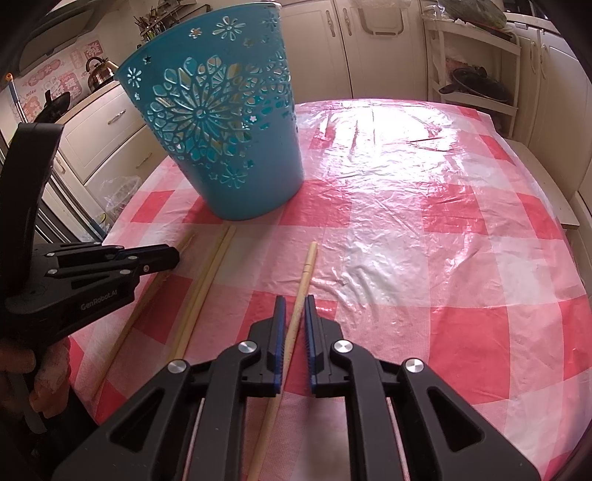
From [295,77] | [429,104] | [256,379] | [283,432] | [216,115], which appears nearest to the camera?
[256,379]

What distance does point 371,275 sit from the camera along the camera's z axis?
133 millimetres

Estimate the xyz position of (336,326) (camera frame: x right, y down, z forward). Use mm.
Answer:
(18, 34, 94)

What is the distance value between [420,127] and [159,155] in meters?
1.432

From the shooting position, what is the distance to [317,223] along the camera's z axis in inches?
6.67

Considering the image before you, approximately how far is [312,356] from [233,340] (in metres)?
0.069

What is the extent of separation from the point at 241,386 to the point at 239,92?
143 millimetres

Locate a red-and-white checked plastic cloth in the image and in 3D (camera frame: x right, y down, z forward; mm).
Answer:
(444,241), at (101, -5, 132)

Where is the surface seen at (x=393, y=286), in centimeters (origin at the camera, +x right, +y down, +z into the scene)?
(5.8, 2.3, 12.4)

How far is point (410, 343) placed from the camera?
101 mm

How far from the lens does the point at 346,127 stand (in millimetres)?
253

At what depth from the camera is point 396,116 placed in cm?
24.8

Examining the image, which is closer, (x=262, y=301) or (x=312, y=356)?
(x=312, y=356)

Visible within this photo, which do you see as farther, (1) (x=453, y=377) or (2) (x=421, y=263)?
(2) (x=421, y=263)

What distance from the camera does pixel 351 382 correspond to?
6.2 centimetres

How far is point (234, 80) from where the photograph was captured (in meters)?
0.100

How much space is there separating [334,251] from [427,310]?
7.1 cm

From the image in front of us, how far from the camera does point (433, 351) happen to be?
9.4 cm

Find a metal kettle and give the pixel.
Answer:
(99, 72)
